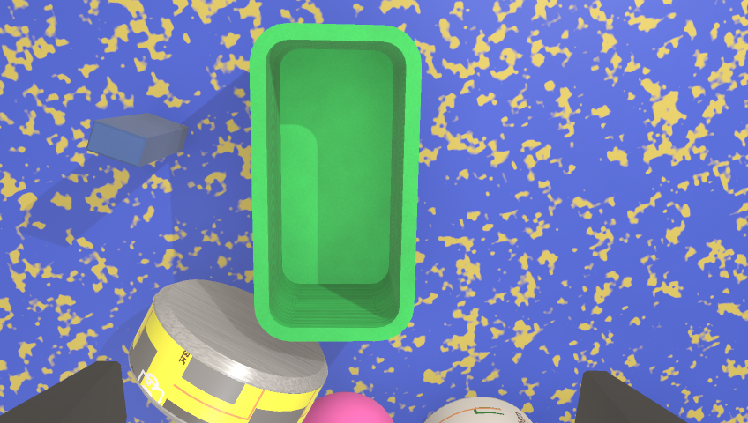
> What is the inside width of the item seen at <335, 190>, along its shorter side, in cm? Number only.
5.4
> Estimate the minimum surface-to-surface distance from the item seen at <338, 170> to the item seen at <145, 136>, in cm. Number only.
3.9
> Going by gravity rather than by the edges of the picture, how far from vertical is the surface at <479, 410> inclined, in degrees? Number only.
0
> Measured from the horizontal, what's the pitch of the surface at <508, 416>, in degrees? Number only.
90
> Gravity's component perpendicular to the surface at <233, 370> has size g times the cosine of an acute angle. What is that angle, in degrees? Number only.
44
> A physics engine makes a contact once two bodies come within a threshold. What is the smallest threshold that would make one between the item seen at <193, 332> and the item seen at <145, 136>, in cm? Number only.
5.7
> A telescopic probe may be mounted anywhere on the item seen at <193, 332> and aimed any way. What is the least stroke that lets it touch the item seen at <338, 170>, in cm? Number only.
1.0
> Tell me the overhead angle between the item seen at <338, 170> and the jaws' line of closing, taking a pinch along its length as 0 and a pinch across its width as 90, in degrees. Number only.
89
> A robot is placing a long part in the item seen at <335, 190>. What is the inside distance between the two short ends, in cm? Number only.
11.6
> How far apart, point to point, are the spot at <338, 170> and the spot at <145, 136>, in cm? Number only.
9.8
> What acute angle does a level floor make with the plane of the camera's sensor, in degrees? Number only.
12
